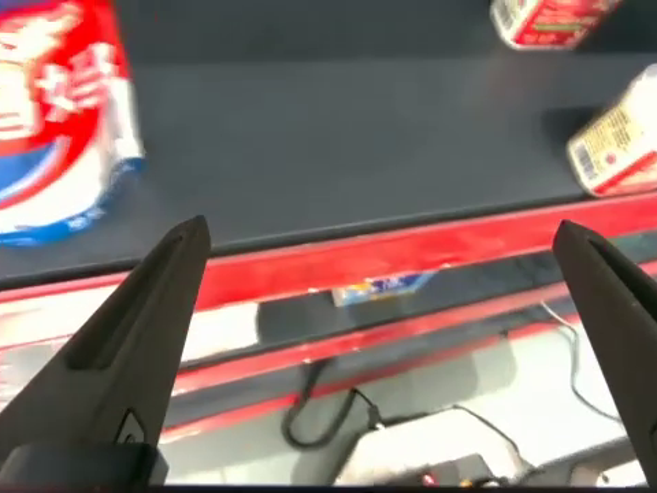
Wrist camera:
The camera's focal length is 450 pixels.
Could you estimate how far the spot at pixel column 104, row 92 is from the camera?
A: 11.5 cm
B: 21.8 cm
=> B: 21.8 cm
I'd like to know which is nearer the camera: the spot at pixel column 372, row 155 or the spot at pixel column 382, row 384.
A: the spot at pixel column 382, row 384
B: the spot at pixel column 372, row 155
=> B: the spot at pixel column 372, row 155
Estimate how far from the lens the spot at pixel column 626, row 144 is.
A: 30.4 cm
B: 15.5 cm
=> A: 30.4 cm
I'd like the distance from the camera to the spot at pixel column 464, row 119.
A: 35.5 cm
B: 17.7 cm
=> A: 35.5 cm
Can you tell how much farther the camera is from the spot at pixel column 249, row 467 than from the spot at pixel column 337, row 128?
A: 72.8 cm
B: 120.5 cm
C: 199.3 cm
=> A: 72.8 cm
